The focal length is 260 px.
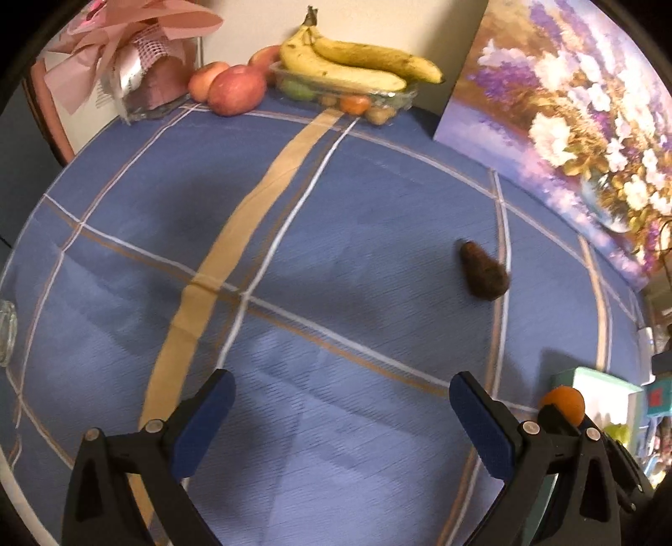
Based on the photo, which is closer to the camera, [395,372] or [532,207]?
[395,372]

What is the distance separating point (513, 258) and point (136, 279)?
1.097 ft

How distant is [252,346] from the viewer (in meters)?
0.15

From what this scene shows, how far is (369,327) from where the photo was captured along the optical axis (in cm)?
16.7

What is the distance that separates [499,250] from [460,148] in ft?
0.51

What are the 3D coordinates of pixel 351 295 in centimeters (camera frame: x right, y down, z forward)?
(0.8, 0.0, 17.3)

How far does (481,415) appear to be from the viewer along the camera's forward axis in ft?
0.25

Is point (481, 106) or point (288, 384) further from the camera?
point (481, 106)

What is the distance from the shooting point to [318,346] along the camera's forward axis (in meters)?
0.16

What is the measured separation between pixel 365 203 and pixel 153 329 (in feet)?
0.63

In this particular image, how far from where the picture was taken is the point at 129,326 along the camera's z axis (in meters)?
0.14

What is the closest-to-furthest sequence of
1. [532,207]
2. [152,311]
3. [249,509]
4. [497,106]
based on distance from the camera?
[249,509]
[152,311]
[497,106]
[532,207]

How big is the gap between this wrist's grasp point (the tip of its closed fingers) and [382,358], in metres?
0.04

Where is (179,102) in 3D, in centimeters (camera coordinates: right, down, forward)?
(-23.7, -28.4, 24.2)

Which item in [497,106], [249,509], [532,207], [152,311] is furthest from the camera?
[532,207]

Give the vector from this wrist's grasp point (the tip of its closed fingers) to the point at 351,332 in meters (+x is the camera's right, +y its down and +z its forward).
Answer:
(0.007, -0.011, 0.033)

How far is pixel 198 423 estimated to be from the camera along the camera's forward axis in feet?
0.22

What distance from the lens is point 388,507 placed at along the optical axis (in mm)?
123

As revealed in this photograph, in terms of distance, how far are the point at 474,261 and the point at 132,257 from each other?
0.28 metres

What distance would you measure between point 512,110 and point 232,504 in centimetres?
45.7

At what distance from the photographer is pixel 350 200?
204mm

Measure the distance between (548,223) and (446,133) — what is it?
183 mm

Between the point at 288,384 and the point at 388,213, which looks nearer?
the point at 288,384

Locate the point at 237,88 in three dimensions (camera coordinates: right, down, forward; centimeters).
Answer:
(-11.7, -23.7, 20.7)

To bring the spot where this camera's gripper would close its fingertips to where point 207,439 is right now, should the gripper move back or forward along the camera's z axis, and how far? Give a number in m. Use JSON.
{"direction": "back", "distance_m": 0.059}

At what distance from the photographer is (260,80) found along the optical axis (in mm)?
218

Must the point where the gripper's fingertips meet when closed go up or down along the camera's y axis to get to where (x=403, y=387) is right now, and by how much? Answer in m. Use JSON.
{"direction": "down", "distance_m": 0.025}
